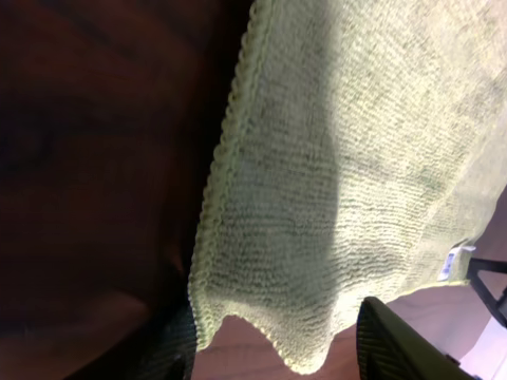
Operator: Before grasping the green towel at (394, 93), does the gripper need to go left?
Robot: no
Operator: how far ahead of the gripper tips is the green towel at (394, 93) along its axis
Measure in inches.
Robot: Approx. 2.2 inches.
